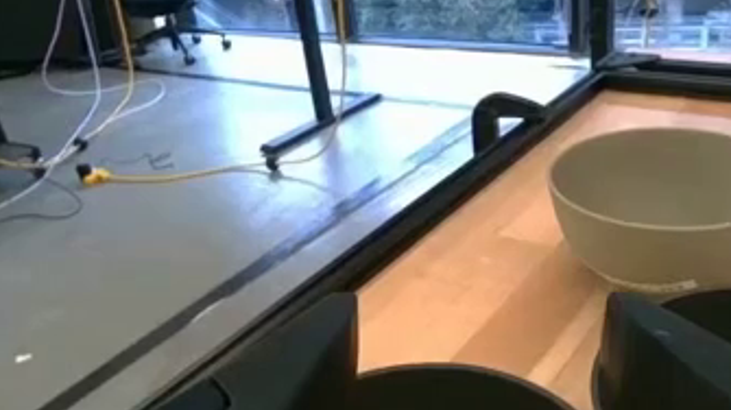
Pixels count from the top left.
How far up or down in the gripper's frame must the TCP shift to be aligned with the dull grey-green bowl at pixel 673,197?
down: 114 mm
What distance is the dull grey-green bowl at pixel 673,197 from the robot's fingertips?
433 mm
